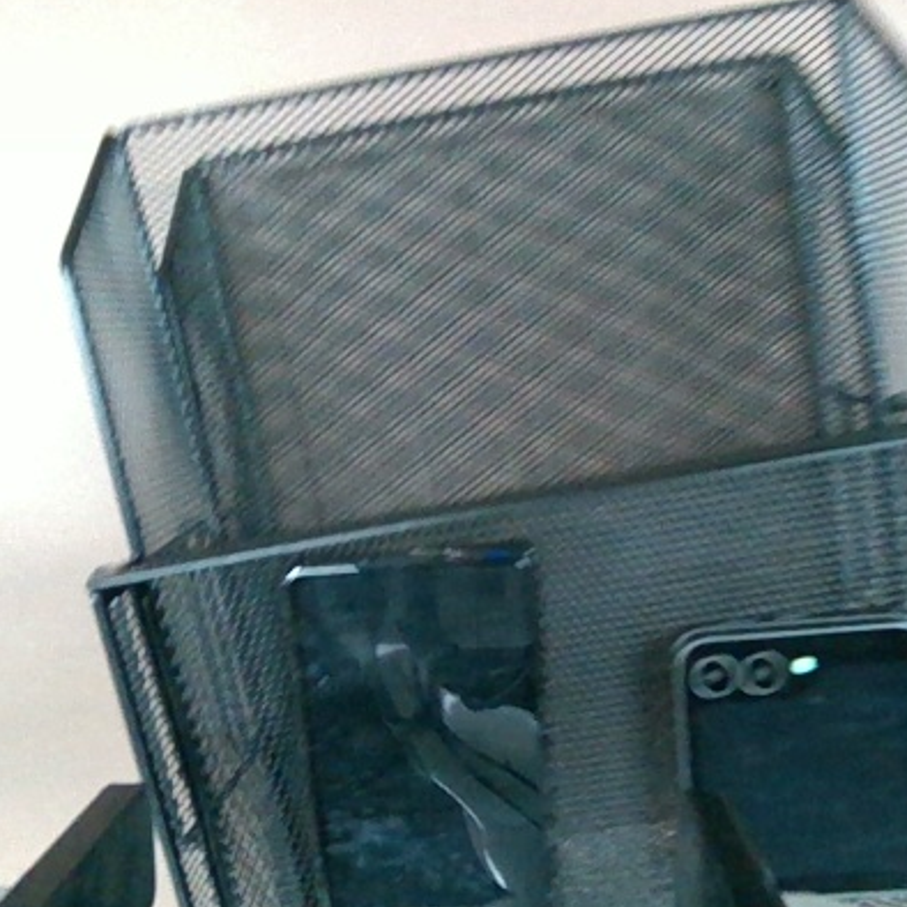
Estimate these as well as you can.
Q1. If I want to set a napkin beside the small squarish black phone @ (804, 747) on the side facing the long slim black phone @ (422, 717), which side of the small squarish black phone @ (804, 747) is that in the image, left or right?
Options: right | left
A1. left

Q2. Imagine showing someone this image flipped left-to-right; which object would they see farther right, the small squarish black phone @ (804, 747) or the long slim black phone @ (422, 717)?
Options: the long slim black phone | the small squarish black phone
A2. the long slim black phone

